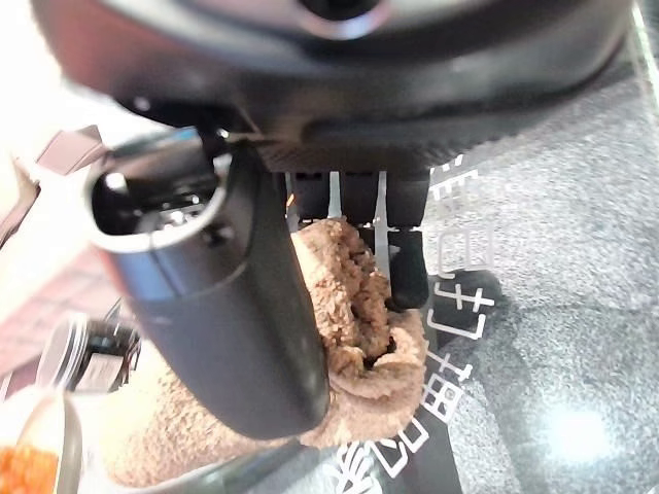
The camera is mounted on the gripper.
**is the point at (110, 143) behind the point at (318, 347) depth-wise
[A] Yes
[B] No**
B

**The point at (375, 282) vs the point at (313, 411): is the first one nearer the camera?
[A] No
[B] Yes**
A

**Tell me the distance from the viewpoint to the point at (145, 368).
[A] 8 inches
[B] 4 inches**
B

